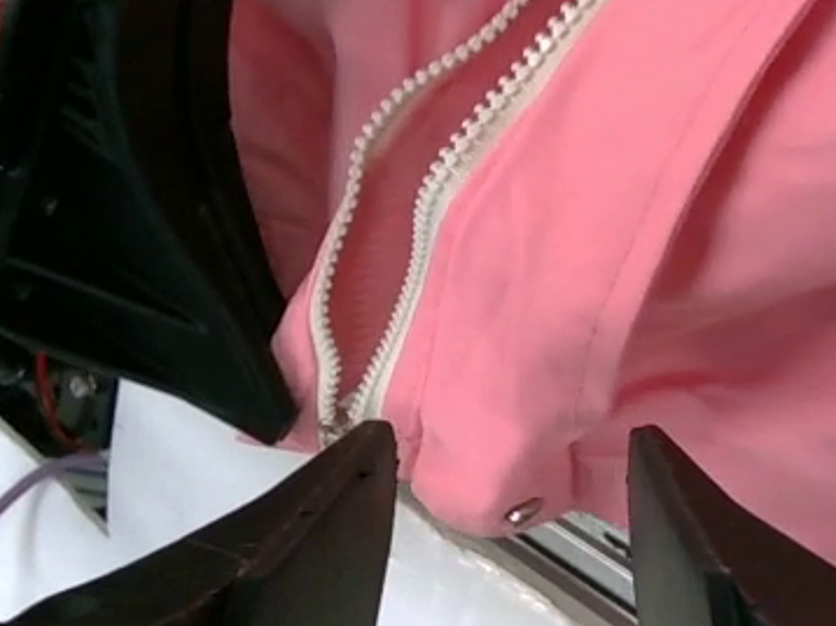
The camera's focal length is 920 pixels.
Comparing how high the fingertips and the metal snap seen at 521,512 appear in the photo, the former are higher.
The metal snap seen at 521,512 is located 0.08m from the end effector's fingertips.
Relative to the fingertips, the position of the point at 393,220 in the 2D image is higher.
